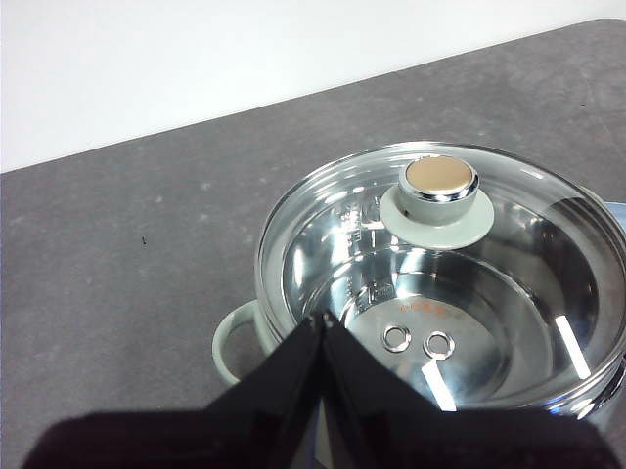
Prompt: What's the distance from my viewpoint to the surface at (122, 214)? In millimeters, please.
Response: It's roughly 585 mm from the lens.

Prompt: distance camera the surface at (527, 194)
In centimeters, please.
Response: The surface at (527, 194) sits about 34.2 cm away.

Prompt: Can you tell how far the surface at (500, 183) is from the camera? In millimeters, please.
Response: The depth is 348 mm.

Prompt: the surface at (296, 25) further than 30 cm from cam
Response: Yes.

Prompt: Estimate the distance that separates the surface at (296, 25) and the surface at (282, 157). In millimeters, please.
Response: Looks like 240 mm.

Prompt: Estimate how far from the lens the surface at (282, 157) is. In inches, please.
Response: The depth is 25.8 in.

